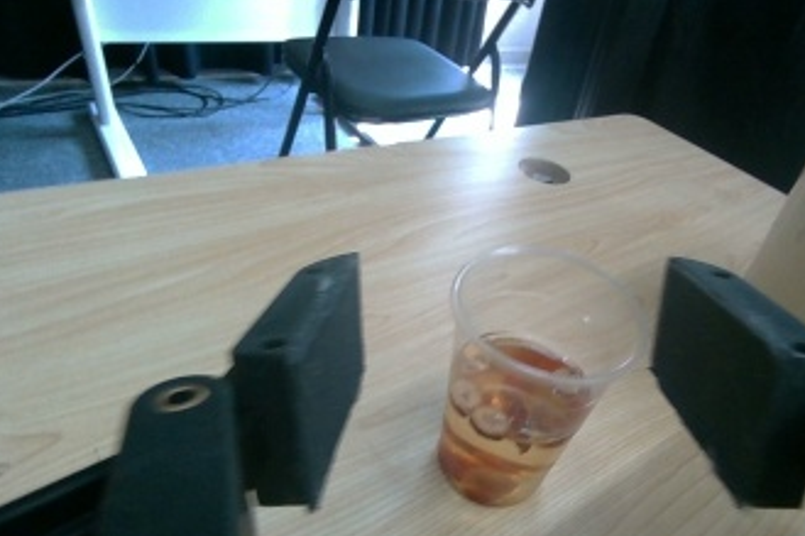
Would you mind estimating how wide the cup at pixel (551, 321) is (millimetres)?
58 mm, roughly.
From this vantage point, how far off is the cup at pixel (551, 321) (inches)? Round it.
The depth is 9 in.
